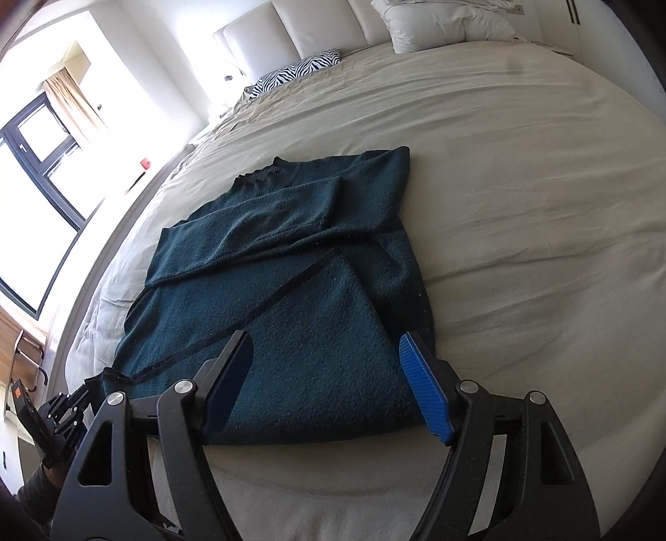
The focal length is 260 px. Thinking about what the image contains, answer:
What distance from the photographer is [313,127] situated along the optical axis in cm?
47.3

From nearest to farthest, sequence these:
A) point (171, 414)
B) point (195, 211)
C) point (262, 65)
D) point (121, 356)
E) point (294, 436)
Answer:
point (171, 414)
point (294, 436)
point (121, 356)
point (195, 211)
point (262, 65)

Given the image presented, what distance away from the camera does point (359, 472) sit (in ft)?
0.411

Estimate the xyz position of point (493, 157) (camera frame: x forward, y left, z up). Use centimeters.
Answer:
(23.3, -19.1, 13.0)

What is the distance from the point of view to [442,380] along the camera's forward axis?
7.5 cm

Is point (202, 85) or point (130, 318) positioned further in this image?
point (202, 85)

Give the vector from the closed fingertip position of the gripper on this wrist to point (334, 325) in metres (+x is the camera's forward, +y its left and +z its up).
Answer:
(0.057, -0.003, -0.005)

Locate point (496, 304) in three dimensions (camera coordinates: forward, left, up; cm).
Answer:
(15.4, -11.9, -2.5)

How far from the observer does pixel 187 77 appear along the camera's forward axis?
1515 millimetres

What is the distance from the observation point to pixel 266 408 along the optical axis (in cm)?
16.5

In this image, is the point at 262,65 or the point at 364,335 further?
the point at 262,65

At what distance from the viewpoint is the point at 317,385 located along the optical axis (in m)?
0.161

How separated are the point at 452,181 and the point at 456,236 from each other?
0.253 feet

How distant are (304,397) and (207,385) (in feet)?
0.343

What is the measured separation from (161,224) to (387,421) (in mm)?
617

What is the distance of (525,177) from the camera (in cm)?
19.9

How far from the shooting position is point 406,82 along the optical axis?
0.470 m

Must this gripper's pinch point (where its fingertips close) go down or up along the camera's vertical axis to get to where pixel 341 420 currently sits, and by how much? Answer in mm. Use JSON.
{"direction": "down", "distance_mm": 56}

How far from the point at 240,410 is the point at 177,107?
246.4cm

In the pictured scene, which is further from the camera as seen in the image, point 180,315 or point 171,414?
point 180,315

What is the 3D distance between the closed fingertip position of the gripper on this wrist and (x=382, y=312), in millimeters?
63

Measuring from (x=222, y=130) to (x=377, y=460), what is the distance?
47.79 inches

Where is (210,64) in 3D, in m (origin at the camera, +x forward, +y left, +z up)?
(1.421, 0.949, 1.655)

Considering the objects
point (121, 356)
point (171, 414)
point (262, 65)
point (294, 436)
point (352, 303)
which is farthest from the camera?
point (262, 65)

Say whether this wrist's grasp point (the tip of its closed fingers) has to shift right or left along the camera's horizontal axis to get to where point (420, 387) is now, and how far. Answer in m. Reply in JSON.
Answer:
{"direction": "right", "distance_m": 0.033}

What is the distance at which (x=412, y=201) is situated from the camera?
0.245m

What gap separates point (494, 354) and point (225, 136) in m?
1.000
